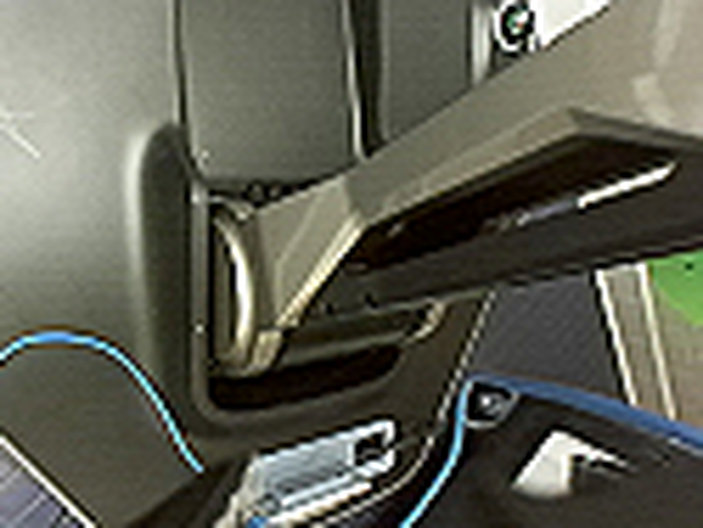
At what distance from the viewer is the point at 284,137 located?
453 millimetres

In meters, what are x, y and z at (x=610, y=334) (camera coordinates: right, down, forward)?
(0.742, 0.204, 1.504)

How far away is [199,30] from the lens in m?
0.396

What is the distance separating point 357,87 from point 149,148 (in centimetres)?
23.5

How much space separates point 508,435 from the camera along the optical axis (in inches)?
37.80

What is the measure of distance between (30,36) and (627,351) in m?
1.605

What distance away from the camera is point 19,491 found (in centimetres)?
61.0

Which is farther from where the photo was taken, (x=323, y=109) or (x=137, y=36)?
(x=323, y=109)

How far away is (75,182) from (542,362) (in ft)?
4.072

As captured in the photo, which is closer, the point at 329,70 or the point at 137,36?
the point at 137,36

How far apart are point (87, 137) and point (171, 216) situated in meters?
0.072

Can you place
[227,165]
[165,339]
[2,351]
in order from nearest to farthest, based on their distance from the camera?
[2,351] → [165,339] → [227,165]

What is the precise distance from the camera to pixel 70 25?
0.994 feet

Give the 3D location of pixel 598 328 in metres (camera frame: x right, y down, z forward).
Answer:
(0.687, 0.182, 1.454)

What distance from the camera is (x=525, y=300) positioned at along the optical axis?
3.978ft

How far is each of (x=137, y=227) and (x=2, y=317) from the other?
9.9 cm

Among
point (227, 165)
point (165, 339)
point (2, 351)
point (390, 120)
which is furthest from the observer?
point (390, 120)

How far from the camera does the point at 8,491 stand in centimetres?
60.2

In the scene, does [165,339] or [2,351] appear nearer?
[2,351]

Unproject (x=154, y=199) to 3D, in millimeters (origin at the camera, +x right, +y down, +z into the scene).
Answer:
(-136, -45, 340)

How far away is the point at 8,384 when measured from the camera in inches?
11.81

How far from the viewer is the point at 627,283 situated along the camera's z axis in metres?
1.330

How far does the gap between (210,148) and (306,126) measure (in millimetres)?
98
